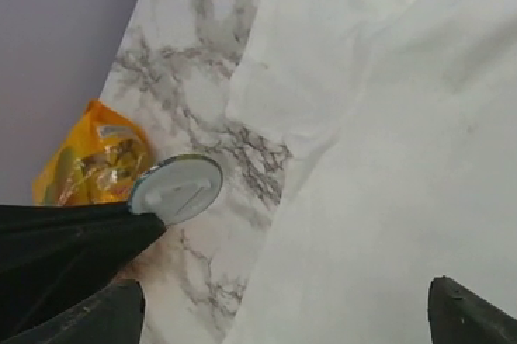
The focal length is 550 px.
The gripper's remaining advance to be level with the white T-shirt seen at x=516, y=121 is 0.200 metres.
